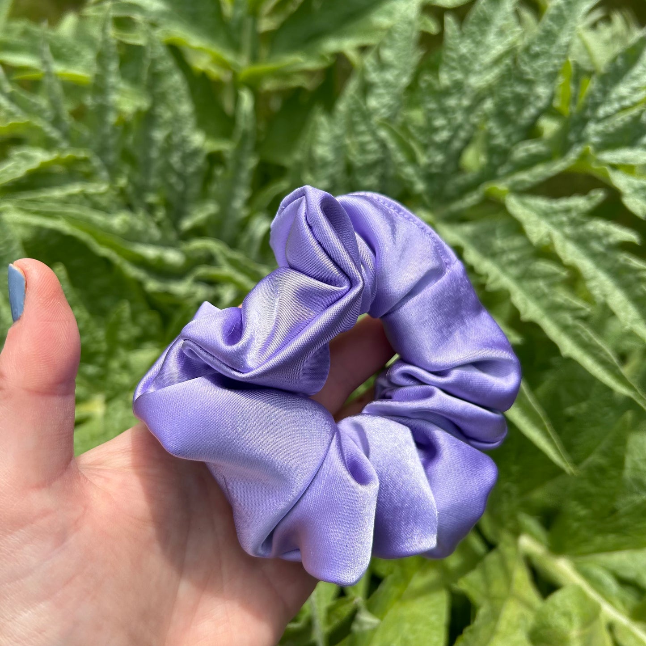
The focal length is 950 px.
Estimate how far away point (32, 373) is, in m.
0.23
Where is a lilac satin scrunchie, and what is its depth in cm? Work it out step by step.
Location: (289, 361)
Edge pixels: (318, 577), (366, 192)
Span in the image = √((366 - 318)² + (577 - 192)²) = 388 px
Physical span ≈ 10.0 cm
Depth = focal length · physical span / span in the image = 950 · 10.0 / 388 = 24.5 cm
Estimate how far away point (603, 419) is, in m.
0.30
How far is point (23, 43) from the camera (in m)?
0.32
